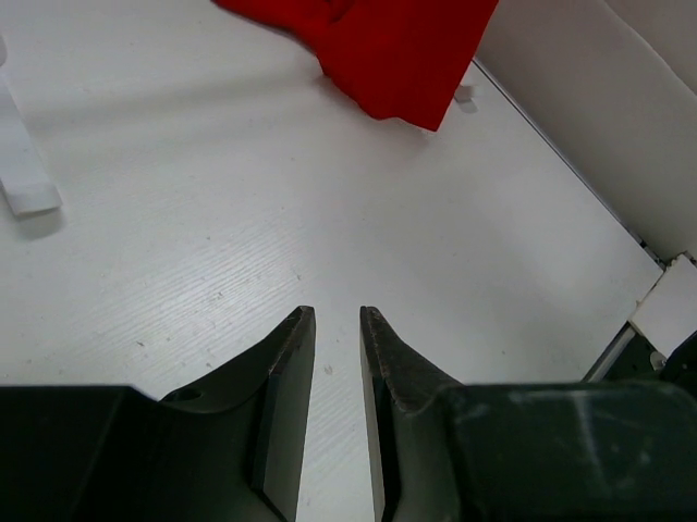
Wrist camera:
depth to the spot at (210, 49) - 45.7 cm.
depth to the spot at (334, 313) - 36.9 cm.
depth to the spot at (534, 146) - 59.2 cm.
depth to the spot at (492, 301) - 43.7 cm.
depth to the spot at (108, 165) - 35.6 cm.
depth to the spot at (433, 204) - 47.0 cm.
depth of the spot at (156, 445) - 4.0 cm.
